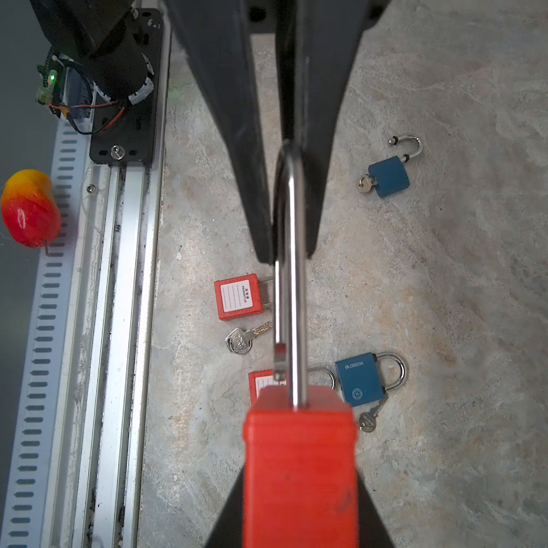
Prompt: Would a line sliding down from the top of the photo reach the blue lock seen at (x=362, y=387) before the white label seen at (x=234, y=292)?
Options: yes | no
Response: no

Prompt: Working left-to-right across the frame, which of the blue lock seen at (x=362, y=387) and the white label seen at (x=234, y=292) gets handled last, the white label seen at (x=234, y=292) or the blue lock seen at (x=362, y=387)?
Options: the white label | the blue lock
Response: the blue lock

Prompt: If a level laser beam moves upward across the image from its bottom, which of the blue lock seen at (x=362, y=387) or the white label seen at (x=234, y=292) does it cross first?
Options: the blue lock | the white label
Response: the blue lock

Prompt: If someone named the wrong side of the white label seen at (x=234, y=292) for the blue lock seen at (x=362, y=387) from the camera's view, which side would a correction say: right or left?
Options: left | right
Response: right

